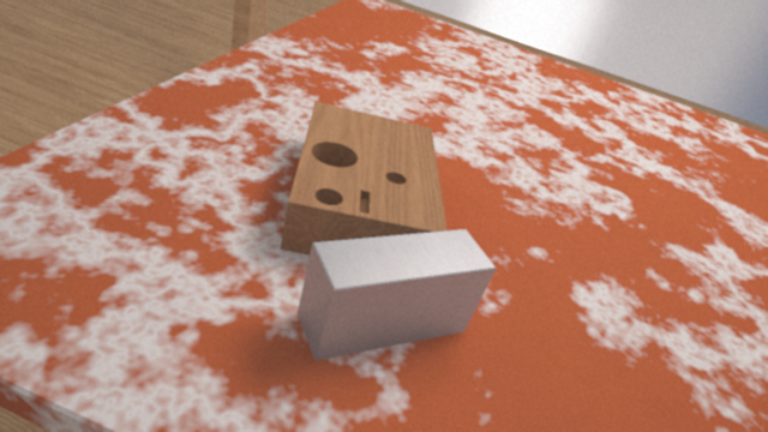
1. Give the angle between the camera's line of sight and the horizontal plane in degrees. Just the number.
35
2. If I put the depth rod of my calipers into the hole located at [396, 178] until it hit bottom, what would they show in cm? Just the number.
0.9
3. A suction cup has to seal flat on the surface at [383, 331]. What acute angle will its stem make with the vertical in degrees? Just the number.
90
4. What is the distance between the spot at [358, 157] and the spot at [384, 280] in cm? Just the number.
17.4
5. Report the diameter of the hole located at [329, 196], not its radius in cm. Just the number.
2.2
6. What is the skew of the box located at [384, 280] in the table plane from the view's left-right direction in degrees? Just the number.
24
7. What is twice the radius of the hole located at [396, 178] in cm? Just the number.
1.9
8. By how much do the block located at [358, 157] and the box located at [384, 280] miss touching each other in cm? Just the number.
1.6
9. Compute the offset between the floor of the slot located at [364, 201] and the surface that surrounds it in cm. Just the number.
0.8
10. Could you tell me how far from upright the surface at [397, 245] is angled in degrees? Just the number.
90
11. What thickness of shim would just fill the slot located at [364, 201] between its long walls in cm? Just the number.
0.8
